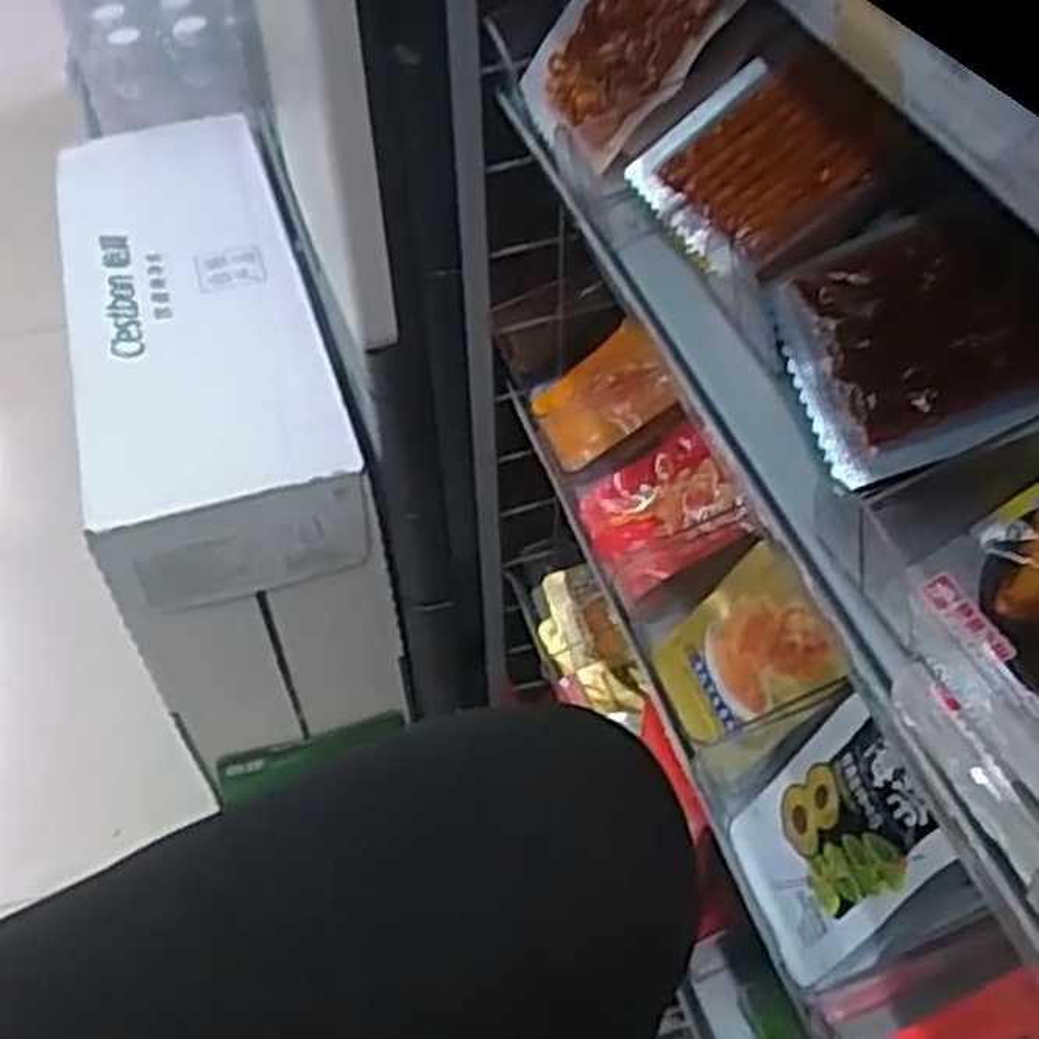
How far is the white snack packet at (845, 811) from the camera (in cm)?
40.7
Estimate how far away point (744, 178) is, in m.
0.403
